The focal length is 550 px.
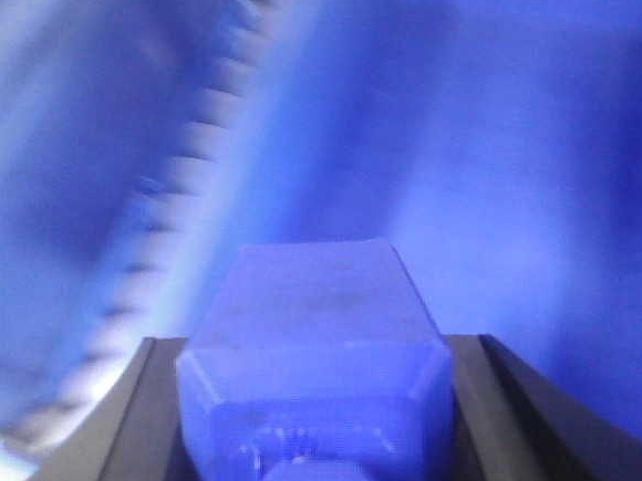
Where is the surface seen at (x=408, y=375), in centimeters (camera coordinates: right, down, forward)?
(1.2, 1.9, 7.8)

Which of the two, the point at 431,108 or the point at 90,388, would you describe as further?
the point at 431,108

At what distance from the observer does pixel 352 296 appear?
9.6 cm

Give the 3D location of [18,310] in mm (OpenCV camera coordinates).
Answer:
(-194, 45, 356)

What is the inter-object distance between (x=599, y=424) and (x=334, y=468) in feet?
0.122

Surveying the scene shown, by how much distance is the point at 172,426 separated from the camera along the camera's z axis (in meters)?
0.082

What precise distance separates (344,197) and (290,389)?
1.131 feet

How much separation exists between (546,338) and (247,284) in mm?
302

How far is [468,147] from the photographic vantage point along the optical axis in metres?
0.428

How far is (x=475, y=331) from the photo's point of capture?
357 millimetres

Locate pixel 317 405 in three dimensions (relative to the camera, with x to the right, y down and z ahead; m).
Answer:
(-0.001, 0.023, 0.077)

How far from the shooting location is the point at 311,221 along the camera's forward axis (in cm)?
40.8

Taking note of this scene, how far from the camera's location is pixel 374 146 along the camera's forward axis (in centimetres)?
43.5

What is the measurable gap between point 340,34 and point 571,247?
0.714 feet

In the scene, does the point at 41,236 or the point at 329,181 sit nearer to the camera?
the point at 41,236

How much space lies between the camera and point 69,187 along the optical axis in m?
0.367

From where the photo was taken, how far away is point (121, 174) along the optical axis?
0.413 meters

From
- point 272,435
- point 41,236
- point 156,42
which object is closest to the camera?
point 272,435

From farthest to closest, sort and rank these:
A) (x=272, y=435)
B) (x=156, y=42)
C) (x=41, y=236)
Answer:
(x=156, y=42), (x=41, y=236), (x=272, y=435)

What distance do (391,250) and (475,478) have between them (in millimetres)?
52

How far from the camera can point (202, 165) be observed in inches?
16.71

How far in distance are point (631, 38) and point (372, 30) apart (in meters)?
0.212

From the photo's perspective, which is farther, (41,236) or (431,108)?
(431,108)
